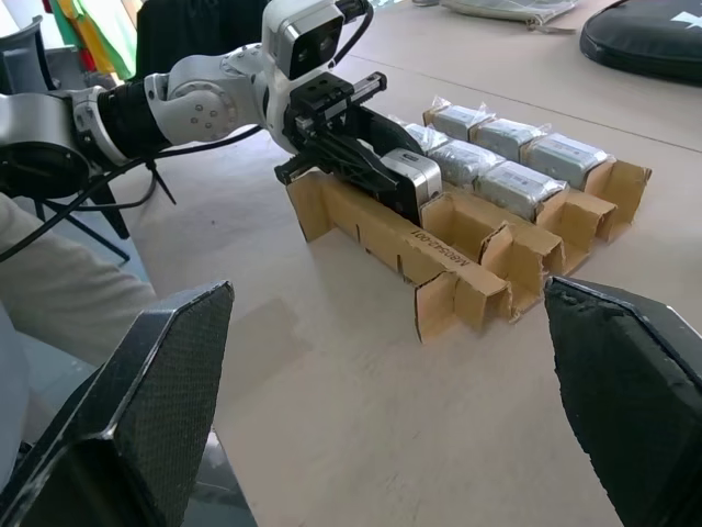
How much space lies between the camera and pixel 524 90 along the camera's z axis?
1.507 feet

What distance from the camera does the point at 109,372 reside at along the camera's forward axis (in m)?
0.06

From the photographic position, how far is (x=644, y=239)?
27.8 cm

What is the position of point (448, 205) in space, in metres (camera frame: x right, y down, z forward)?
(0.067, -0.036, 0.280)

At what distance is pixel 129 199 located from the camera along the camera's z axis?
45.2cm

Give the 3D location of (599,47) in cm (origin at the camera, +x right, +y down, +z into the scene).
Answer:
(26.9, -22.7, 45.1)

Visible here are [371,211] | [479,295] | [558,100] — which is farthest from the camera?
[558,100]

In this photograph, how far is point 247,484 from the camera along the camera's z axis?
205 mm

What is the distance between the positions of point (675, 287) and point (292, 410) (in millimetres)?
229

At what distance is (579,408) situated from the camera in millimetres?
84

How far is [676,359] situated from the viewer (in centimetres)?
6.2

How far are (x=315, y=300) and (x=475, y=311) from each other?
0.11 metres

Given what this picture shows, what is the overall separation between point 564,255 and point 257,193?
271 millimetres

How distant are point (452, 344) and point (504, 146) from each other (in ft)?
0.51

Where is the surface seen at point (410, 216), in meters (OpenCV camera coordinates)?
(0.042, -0.029, 0.278)

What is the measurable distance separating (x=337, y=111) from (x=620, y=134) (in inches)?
10.13

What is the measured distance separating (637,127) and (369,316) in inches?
11.84

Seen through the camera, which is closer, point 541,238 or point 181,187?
point 541,238

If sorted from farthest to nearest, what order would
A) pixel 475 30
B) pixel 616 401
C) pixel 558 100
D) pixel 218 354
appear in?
pixel 475 30 > pixel 558 100 > pixel 218 354 > pixel 616 401

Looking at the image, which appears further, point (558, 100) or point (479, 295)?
point (558, 100)

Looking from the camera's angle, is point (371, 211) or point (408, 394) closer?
point (408, 394)

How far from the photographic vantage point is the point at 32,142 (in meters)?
0.31

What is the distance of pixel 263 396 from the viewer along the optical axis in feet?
0.79
